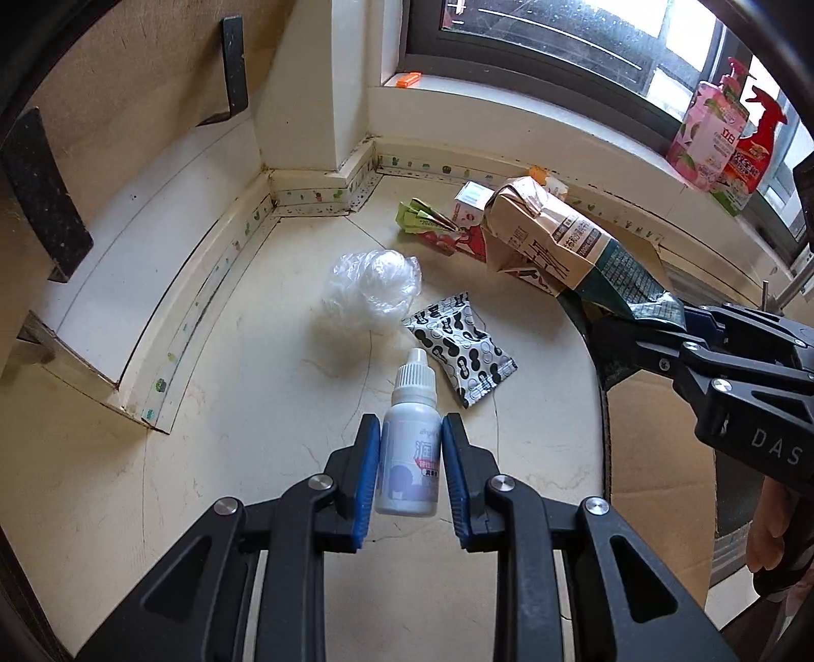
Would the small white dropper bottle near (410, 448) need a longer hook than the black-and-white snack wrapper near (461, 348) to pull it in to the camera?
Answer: No.
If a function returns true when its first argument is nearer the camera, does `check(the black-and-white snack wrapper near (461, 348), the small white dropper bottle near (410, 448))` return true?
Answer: No.
